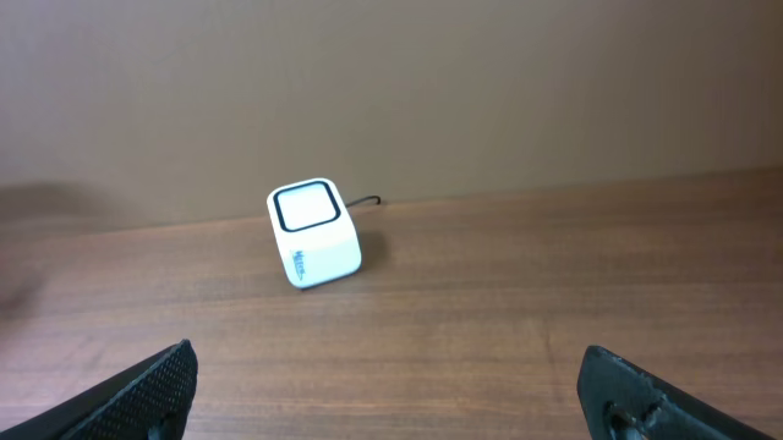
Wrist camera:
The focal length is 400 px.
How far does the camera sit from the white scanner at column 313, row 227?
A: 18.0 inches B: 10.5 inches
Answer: A
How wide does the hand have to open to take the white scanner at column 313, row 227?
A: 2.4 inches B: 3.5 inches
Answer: B
